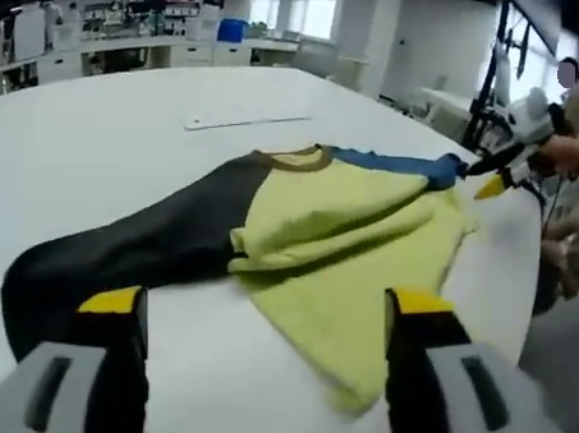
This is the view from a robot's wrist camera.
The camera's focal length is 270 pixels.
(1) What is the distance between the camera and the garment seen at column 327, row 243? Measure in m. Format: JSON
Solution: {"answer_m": 0.3}
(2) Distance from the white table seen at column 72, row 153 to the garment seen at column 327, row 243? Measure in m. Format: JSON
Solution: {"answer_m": 0.4}
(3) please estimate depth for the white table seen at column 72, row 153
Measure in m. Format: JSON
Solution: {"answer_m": 0.3}
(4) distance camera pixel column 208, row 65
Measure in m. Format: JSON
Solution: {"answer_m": 2.1}
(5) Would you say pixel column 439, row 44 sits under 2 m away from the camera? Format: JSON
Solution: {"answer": false}
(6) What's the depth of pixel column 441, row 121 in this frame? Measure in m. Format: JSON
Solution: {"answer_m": 2.1}
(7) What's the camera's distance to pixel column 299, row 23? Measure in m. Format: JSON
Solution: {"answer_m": 5.0}
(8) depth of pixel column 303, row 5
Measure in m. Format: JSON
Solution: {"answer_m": 4.8}
